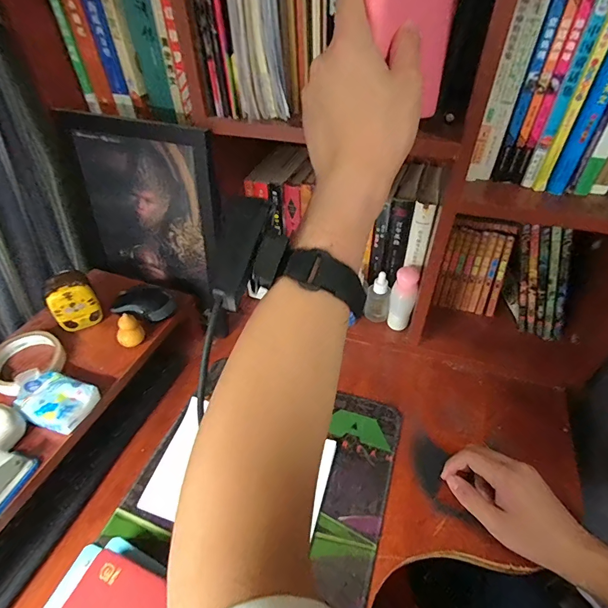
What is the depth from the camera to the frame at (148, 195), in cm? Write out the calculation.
Opposite edges: (55, 112), (205, 305)
Actual size parallel to the image plane ~ 35.9 cm
Size in the image = sqrt((205 - 55)**2 + (305 - 112)**2) = 244 px
Focal length ~ 380 px
Distance from the camera = focal length * actual size / size in the image = 380 * 35.9 / 244 = 55.9 cm
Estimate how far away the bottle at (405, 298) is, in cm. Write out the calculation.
Opposite edges: (409, 265), (396, 331)
Actual size parallel to the image plane ~ 10.6 cm
Size in the image = sqrt((409 - 396)**2 + (331 - 265)**2) = 67 px
Distance from the camera = focal length * actual size / size in the image = 380 * 10.6 / 67 = 60.1 cm
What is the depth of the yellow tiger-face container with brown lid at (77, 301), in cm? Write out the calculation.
Opposite edges: (57, 274), (86, 329)
Actual size parallel to the image plane ~ 8.6 cm
Size in the image = sqrt((86 - 57)**2 + (329 - 274)**2) = 62 px
Distance from the camera = focal length * actual size / size in the image = 380 * 8.6 / 62 = 52.7 cm
